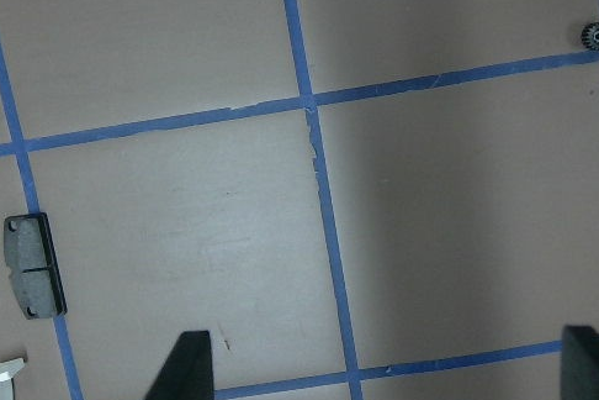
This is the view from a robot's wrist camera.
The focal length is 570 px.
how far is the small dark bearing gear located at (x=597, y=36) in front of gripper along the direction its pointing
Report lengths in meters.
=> approx. 0.300 meters
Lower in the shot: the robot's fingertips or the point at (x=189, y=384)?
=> the point at (x=189, y=384)
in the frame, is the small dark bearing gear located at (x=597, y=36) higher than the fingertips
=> yes
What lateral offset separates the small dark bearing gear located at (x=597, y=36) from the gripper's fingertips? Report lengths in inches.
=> right: 7.3 inches
